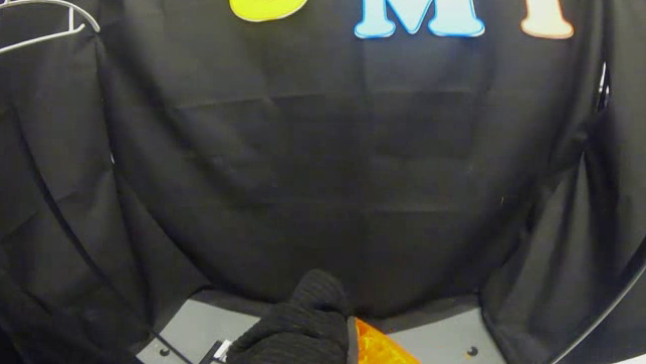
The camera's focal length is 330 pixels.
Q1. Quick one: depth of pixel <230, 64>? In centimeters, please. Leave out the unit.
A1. 85.6

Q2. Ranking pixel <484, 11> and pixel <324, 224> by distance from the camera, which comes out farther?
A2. pixel <324, 224>

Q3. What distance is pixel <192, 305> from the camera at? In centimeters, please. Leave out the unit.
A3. 116.2

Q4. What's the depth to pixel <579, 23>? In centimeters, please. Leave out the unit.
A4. 57.4

